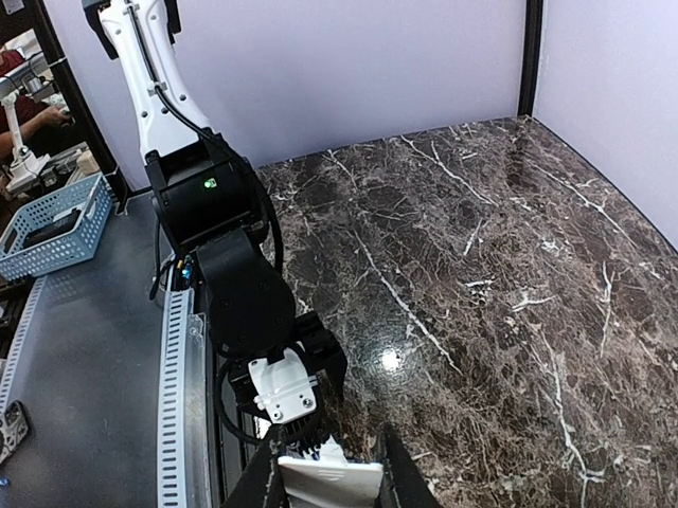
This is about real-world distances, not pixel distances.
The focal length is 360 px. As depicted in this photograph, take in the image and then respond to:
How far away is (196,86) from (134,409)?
22.93 inches

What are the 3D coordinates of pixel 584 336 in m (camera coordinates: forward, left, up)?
(0.375, -0.324, -0.103)

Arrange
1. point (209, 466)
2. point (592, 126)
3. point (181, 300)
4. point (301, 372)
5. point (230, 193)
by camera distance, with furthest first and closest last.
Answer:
point (592, 126), point (181, 300), point (209, 466), point (301, 372), point (230, 193)

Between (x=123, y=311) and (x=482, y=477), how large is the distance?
0.549 metres

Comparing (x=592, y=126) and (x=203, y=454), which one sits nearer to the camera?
(x=203, y=454)

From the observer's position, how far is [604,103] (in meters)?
0.542

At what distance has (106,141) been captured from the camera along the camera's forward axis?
664 millimetres

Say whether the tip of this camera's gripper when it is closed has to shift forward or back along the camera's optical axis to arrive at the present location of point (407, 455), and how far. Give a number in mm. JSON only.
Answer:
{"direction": "back", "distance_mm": 19}

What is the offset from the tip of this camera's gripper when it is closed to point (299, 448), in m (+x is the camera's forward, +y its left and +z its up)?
(0.148, 0.022, -0.091)

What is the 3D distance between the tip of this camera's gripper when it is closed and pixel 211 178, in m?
0.217

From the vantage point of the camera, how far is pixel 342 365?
0.330m

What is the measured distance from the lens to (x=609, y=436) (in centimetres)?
28.5

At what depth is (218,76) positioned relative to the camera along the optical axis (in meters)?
0.629

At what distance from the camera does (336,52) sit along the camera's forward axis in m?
0.648

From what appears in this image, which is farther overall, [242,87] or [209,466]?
[242,87]

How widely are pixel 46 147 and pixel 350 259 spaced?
1303 millimetres

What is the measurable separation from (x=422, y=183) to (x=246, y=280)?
0.483 m

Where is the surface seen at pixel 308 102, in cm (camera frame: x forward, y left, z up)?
(70.8, 4.2, 31.7)

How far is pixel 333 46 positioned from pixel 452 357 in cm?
59.9

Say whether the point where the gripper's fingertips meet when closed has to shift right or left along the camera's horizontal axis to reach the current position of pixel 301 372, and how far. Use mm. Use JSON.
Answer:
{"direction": "left", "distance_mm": 23}

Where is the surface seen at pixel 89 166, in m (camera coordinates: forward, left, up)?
(0.871, 0.692, 0.255)

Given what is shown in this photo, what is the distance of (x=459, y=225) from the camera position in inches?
21.23

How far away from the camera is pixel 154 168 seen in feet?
0.819

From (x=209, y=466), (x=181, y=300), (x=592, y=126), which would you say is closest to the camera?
(x=209, y=466)

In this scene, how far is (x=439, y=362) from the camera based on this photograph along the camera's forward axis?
0.395 m

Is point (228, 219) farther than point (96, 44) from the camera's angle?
No

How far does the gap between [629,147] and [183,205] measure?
750 mm
